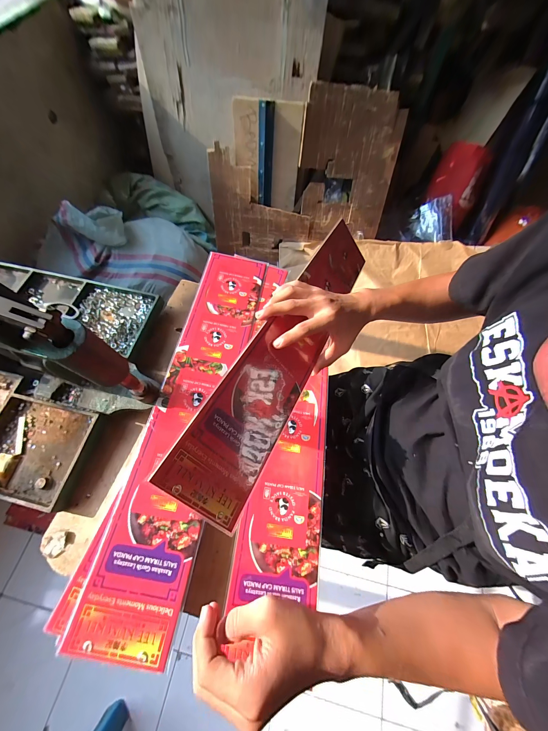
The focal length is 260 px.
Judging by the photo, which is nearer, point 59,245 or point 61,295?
point 61,295

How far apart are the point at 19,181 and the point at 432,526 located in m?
1.638

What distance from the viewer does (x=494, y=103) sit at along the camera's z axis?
1.205 meters

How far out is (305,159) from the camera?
113.3cm

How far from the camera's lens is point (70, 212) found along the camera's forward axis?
3.064ft

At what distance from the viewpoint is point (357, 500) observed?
1.430ft

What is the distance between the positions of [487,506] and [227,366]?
35.5 centimetres

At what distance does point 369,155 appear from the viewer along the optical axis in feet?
3.853

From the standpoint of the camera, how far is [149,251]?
1.084 meters

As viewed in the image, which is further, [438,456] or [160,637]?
[438,456]

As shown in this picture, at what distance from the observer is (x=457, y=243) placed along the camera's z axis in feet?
4.513

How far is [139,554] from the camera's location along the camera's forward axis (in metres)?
0.301

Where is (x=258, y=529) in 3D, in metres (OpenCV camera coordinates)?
(-0.021, 0.219, 0.342)

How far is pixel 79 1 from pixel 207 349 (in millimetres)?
1685

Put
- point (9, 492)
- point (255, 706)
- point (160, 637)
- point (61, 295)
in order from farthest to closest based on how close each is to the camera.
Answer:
point (61, 295), point (9, 492), point (160, 637), point (255, 706)

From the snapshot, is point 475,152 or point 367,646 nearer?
point 367,646

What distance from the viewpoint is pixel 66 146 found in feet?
3.726

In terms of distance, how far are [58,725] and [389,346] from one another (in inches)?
67.82

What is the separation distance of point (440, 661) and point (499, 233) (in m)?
2.137

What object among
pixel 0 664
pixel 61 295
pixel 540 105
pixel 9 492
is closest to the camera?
pixel 9 492

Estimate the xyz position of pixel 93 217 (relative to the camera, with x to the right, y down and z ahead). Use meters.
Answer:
(-0.751, -0.615, 1.062)

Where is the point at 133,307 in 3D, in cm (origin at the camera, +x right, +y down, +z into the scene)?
(-25.9, -10.7, 47.1)

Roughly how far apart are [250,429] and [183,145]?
1.493 metres
